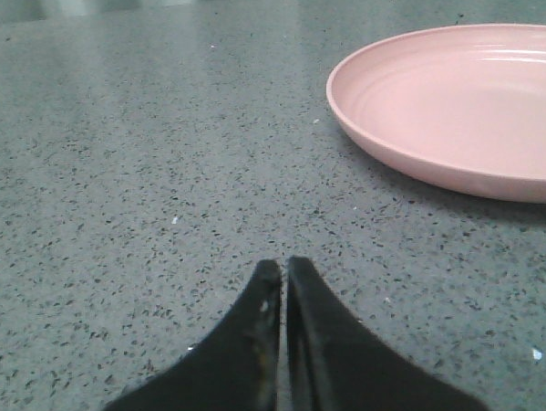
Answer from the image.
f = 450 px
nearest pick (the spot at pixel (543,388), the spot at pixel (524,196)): the spot at pixel (543,388)
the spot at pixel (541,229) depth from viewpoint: 19.4 centimeters
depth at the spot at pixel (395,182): 23.2 centimeters
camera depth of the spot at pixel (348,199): 22.3 centimeters
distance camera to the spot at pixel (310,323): 8.1 centimeters
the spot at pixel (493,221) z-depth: 20.1 centimeters
